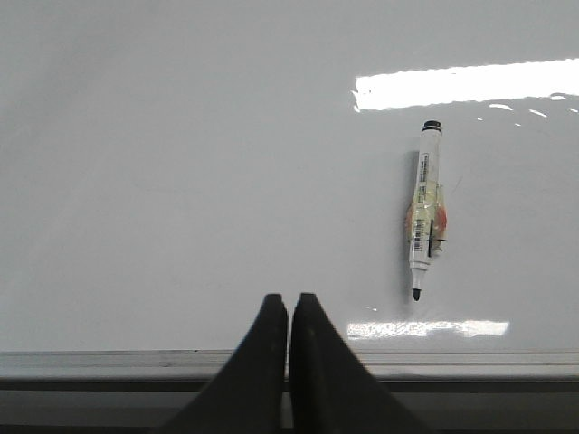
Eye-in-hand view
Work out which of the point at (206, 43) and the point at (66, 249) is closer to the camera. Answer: point at (66, 249)
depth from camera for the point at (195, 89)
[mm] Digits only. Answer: 401
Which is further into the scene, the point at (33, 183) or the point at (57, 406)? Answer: point at (33, 183)
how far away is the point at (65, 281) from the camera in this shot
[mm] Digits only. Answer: 344
